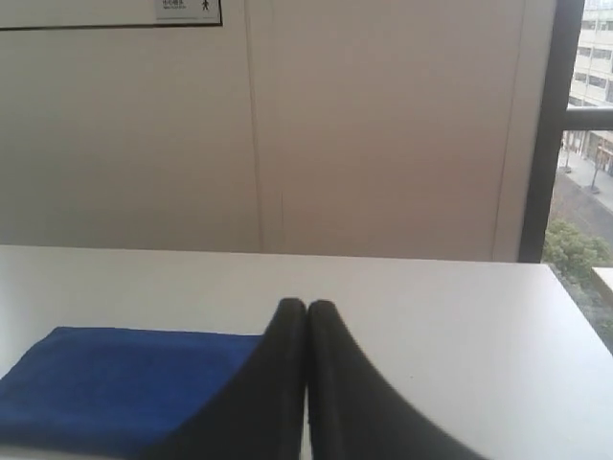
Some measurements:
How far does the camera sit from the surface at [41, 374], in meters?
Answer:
Maybe 0.538 meters.
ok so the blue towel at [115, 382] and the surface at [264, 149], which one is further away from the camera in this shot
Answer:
I'd go with the surface at [264, 149].
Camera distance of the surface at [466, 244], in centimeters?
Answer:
95.5 centimeters, roughly.
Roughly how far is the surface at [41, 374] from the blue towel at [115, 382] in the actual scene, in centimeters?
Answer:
About 9.3 centimeters, straight-line.
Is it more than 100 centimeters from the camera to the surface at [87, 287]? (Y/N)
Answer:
N
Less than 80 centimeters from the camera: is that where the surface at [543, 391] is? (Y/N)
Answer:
Y
